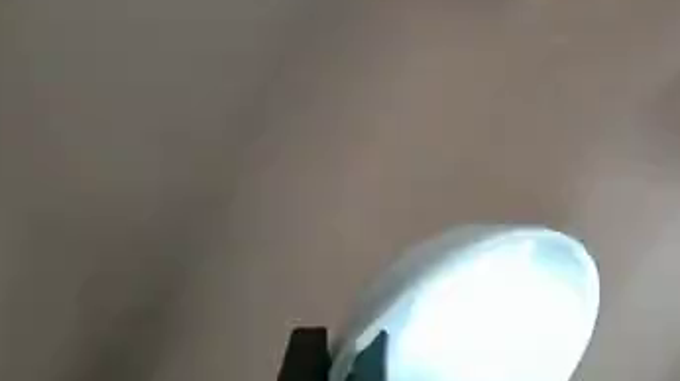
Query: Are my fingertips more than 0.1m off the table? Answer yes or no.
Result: Yes.
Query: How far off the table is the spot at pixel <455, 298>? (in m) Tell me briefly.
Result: Measured up from the table, the spot at pixel <455, 298> is at 0.218m.
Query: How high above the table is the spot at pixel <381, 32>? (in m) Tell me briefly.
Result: Measured up from the table, the spot at pixel <381, 32> is at 0.000m.
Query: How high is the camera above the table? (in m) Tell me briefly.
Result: The lens's height over the table is 0.311m.
